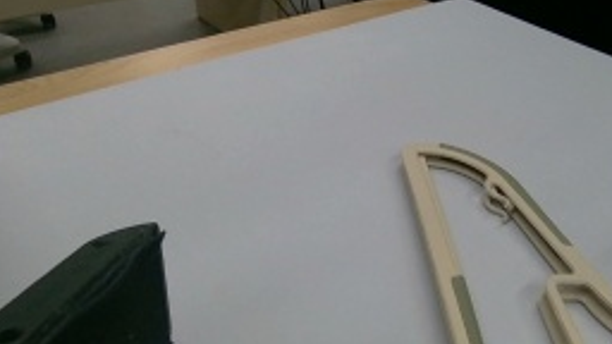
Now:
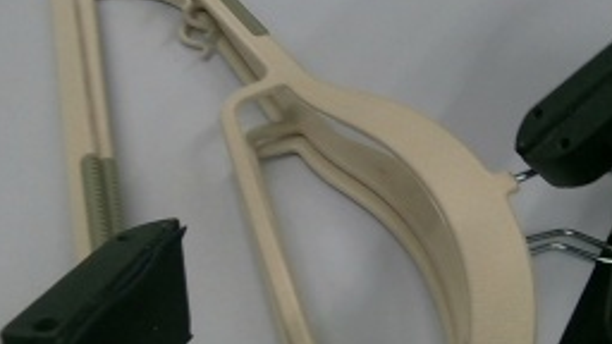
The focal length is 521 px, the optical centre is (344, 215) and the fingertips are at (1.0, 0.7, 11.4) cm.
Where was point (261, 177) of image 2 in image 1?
[581, 339]
